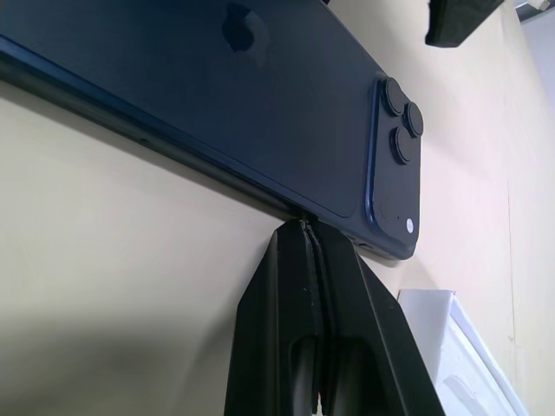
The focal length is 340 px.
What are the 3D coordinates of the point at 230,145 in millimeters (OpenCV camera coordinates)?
(-10, -14, 78)

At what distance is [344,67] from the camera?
0.12 metres

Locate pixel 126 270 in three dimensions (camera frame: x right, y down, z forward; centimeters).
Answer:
(-3.1, 1.3, 7.3)

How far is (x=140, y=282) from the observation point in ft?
0.24

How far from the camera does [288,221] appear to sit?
0.296 feet

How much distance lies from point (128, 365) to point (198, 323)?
0.02 meters

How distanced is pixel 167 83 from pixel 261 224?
0.139 feet

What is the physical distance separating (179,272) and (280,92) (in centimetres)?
5.4

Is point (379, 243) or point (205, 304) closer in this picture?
point (205, 304)

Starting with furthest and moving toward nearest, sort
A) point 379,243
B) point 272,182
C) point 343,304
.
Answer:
point 379,243 > point 272,182 > point 343,304

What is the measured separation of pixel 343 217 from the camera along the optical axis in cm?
10.5

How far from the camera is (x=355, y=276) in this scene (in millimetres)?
68

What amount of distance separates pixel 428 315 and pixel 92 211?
0.360 ft

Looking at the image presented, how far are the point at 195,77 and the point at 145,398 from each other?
6.9 centimetres

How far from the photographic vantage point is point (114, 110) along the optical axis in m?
0.06

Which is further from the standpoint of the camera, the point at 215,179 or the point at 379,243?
the point at 379,243

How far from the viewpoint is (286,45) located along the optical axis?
99mm

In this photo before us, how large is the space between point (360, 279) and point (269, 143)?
0.04 metres

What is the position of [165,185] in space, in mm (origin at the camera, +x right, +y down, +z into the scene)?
(-25, -5, 79)

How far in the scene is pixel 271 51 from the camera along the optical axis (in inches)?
3.70

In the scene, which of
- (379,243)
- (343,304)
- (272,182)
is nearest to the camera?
(343,304)

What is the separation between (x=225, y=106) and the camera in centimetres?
7.9

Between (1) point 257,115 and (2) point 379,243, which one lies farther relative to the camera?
(2) point 379,243
